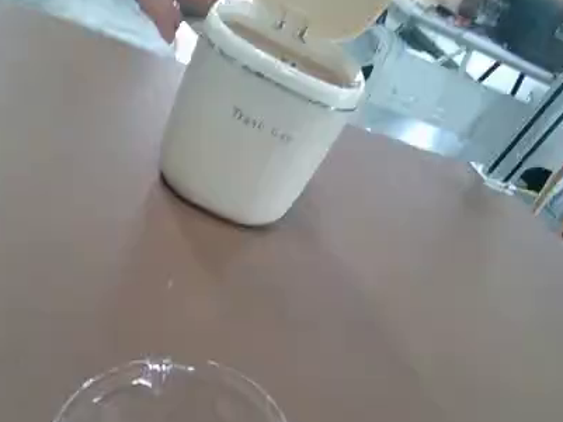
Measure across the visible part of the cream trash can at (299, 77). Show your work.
Actual size ≈ 12.1 cm
Endpoints: (199, 39), (359, 100)
Apparent size = √((359 - 199)² + (100 - 39)²) = 171 px
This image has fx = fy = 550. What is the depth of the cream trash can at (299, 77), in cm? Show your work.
Distance from the camera = focal length × actual size / apparent size = 550 × 12.1 / 171 = 38.9 cm
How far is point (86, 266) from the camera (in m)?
0.353
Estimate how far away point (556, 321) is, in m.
0.569
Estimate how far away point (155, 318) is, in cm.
34.3
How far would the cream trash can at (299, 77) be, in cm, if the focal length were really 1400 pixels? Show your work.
Distance from the camera = focal length × actual size / apparent size = 1400 × 12.1 / 171 = 99.1 cm
